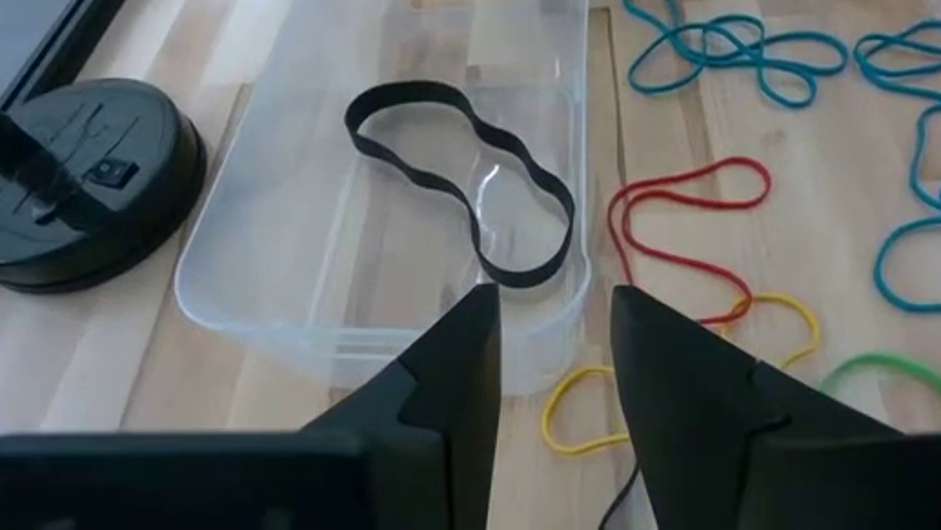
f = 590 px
Sideways adjustment for the black round-based stand at (x=68, y=190)?
Answer: Left by 23.0 cm
How far must I push the gripper forward so the fingertips line up with the black round-based stand at (x=68, y=190)?
Answer: 18.1 cm
